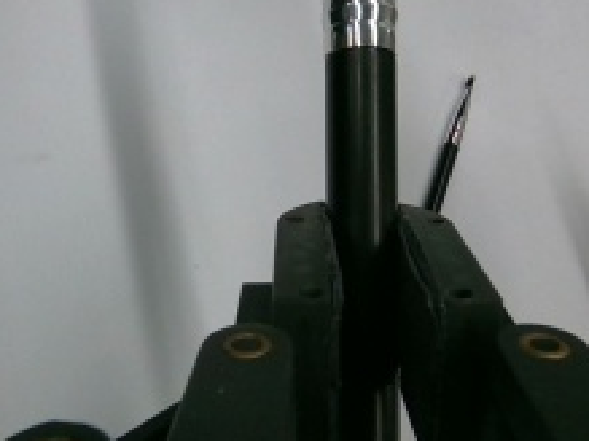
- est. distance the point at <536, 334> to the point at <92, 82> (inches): 5.9
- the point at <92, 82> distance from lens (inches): 6.9
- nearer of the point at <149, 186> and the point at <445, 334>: point at <445, 334>
